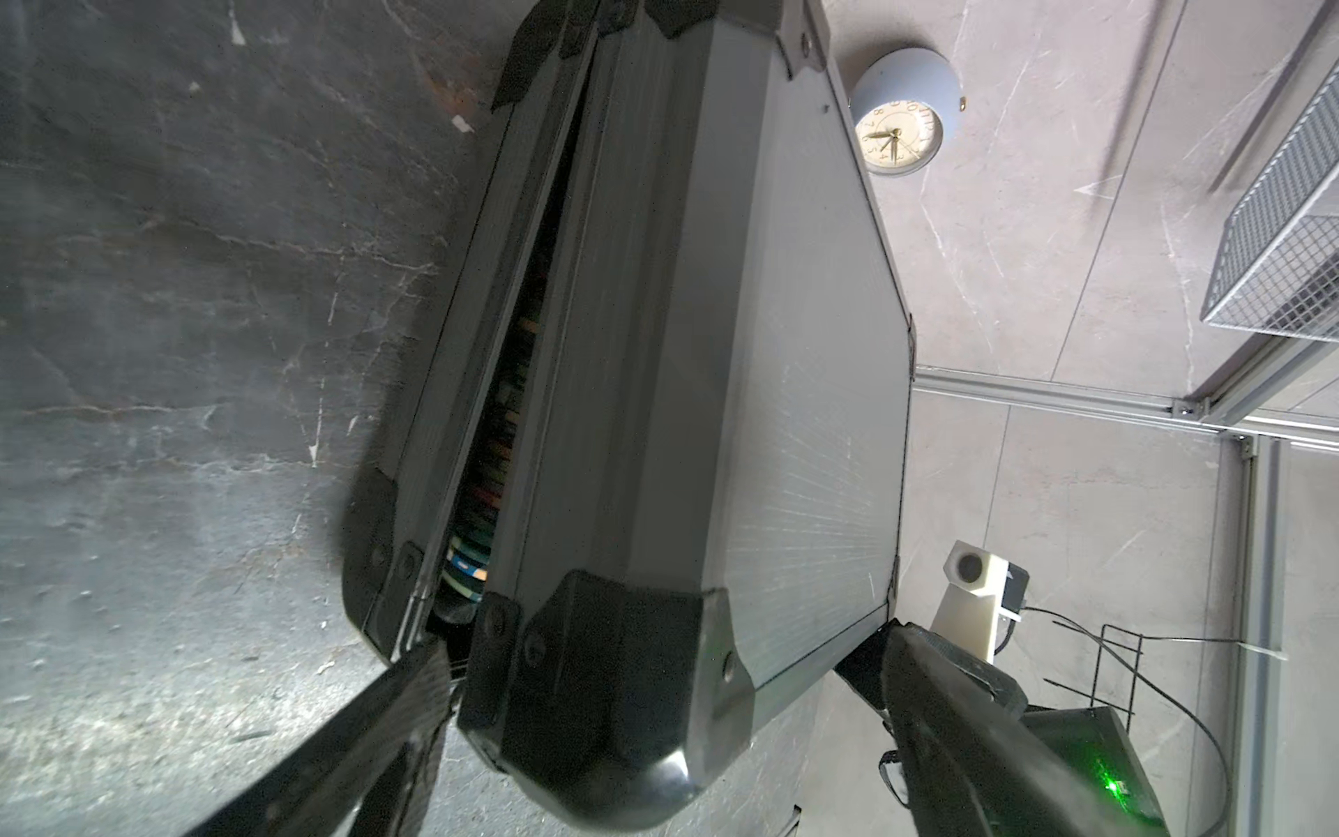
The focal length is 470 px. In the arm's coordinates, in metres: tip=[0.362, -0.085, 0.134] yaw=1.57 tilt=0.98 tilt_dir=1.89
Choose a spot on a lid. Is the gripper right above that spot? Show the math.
Lid: at (651, 324)
Spot straight below the gripper: (666, 669)
Gap right in the picture: about 0.014 m, after correcting for the viewing angle (in raw pixels, the point is left of the landing spot)
Gap up in the picture: about 0.064 m
Picture right, in the arm's axes = (cos(yaw), sin(yaw)) = (cos(1.57), sin(1.57)) = (0.001, 1.000)
Picture up, in the arm's axes = (-sin(yaw), cos(yaw)) = (-1.000, 0.001)
Move = gap right * picture right + gap up * picture up = 0.014 * (0.001, 1.000) + 0.064 * (-1.000, 0.001) = (-0.064, 0.014) m
Goal = tip + move = (0.362, -0.085) + (-0.064, 0.014) = (0.298, -0.071) m
Distance to move = sqrt((-0.064)^2 + 0.014^2) = 0.066 m
Lined up (within 0.02 m)? 0.066 >= 0.02, so no
